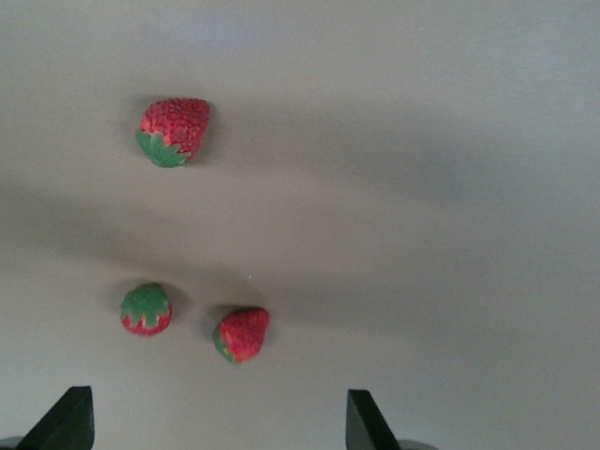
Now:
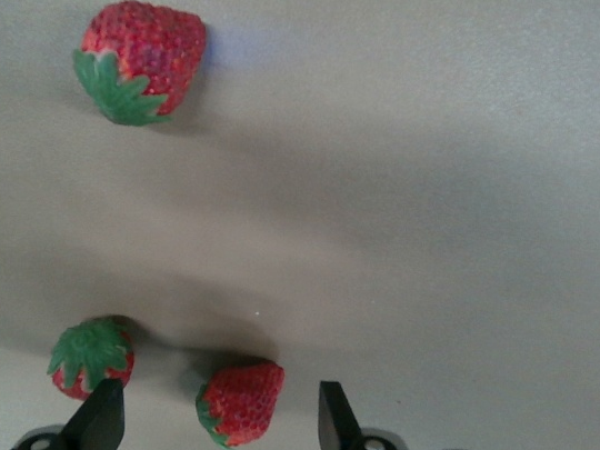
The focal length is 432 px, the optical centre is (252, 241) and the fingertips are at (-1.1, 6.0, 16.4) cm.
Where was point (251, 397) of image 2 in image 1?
[248, 331]
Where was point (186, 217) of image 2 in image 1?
[201, 217]
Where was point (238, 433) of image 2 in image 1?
[241, 354]
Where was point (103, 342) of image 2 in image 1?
[153, 299]
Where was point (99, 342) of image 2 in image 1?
[151, 299]
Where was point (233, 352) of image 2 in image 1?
[235, 302]
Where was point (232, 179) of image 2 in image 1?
[230, 192]
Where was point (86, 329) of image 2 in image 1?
[141, 291]
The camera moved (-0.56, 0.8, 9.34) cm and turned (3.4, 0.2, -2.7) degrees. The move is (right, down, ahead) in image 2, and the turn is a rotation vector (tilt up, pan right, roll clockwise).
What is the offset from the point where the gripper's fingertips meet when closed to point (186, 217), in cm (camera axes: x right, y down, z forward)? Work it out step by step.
In image 1: (201, 217)
Lens distortion: small
Without the rotation = (201, 217) rotated by (-3.4, -0.2, 2.7) degrees = (200, 240)
Disparity in y = 240 - 217 = 23 px
Pixels from centre = 240 - 241 = -1 px
Depth = (focal length * move down - pixels from centre * move ahead) / disparity = (432 * 0.8 - (-1) * 9.34) / 23 = (345.6 - (-9.34)) / 23 = 354.94 / 23 = 15.4 cm
Right of the camera = (x - centre x) * depth / focal length = (186 - 252) * 15.4 / 432 = -2.4 cm
Down from the camera = (y - centre y) * depth / focal length = (217 - 241) * 15.4 / 432 = -0.9 cm
Offset = (right, down, depth) - fingertips = (-2.4, -0.9, 15.4) - (-1.1, 6.0, 16.4) = (-1.3, -6.9, -1.0) cm
If I closed now, would that point be between the fingertips? no
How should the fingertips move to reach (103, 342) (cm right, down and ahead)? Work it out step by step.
In image 1: (153, 299)
Lens distortion: small
Without the rotation = (153, 299) rotated by (-3.4, -0.2, 2.7) degrees = (147, 321)
Disparity in x = 147 - 103 = 44 px
Pixels from centre = 147 - 252 = -105 px
Depth = (focal length * move right - pixels from centre * move ahead) / disparity = (432 * (-0.56) - (-105) * 9.34) / 44 = (-241.92 - (-980.7)) / 44 = 738.78 / 44 = 16.8 cm
Right of the camera = (x - centre x) * depth / focal length = (103 - 252) * 16.8 / 432 = -5.8 cm
Down from the camera = (y - centre y) * depth / focal length = (342 - 241) * 16.8 / 432 = 3.9 cm
Offset = (right, down, depth) - fingertips = (-5.8, 3.9, 16.8) - (-1.1, 6.0, 16.4) = (-4.7, -2.1, 0.4) cm
If I closed now, would that point be between the fingertips? no
